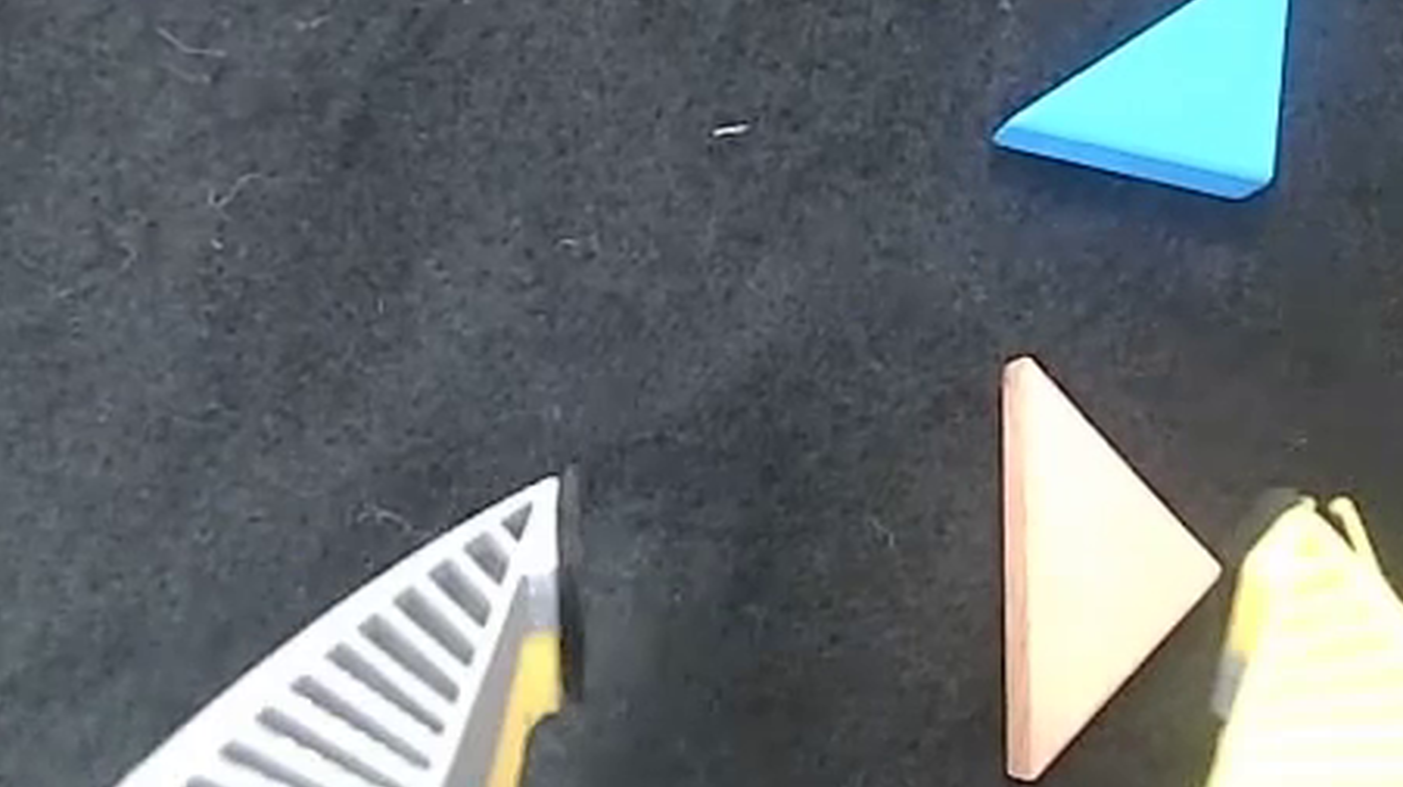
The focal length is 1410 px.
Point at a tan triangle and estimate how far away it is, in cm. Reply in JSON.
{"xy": [1084, 561], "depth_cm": 16.4}
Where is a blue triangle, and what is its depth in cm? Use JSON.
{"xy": [1183, 85], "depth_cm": 17.6}
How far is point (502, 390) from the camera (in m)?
0.166
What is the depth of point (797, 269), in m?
0.173
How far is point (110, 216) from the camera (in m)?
0.164
